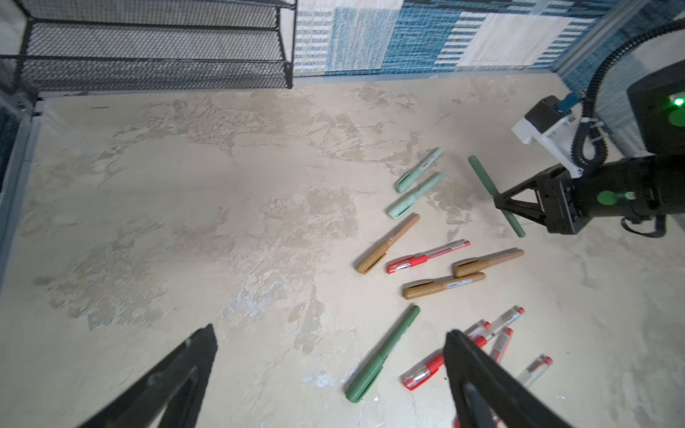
How far is the dark green pen at pixel (367, 375) from my fingertips, in centimeters? -> About 23 cm
Camera view: the red pen at pixel (412, 260) left or right of the gripper? -> Right
What's the remaining forward stroke to the red pen at pixel (412, 260), in centimeters? -> About 22 cm
